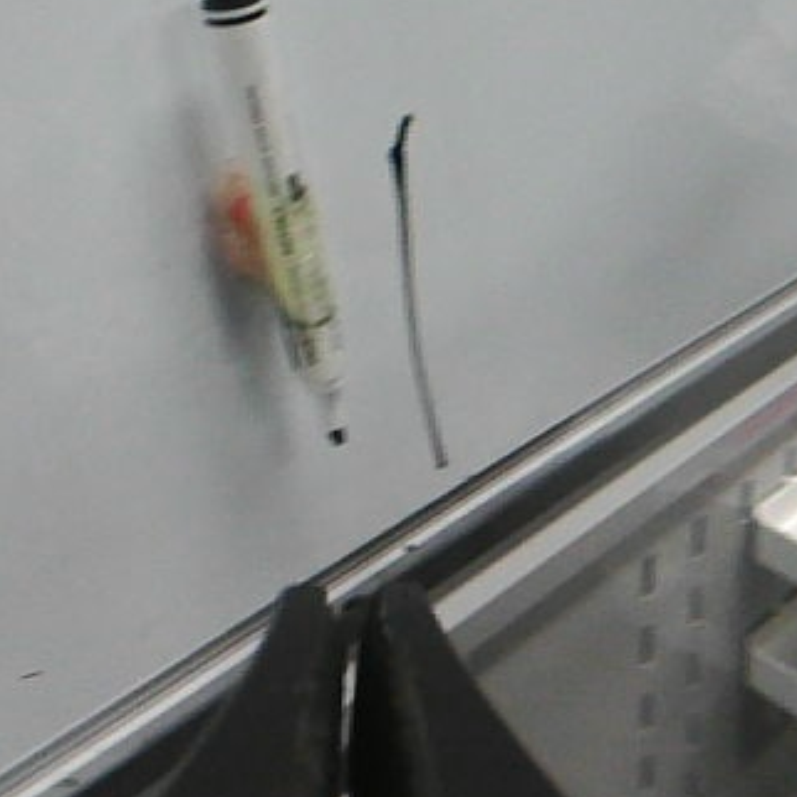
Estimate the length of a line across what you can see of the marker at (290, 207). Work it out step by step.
Real size ≈ 1.5 cm
Edge pixels: (255, 216), (313, 202)
Size in the image = √((313 − 255)² + (216 − 202)²) = 60 px
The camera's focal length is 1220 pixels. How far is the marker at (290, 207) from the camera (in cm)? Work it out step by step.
Depth = focal length × real size ÷ size in the image = 1220 × 1.5 ÷ 60 = 30.5 cm
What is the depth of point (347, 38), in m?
0.330
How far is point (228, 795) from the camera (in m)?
0.076
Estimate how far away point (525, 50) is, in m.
0.379
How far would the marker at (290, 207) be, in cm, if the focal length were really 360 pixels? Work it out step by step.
Depth = focal length × real size ÷ size in the image = 360 × 1.5 ÷ 60 = 9.0 cm
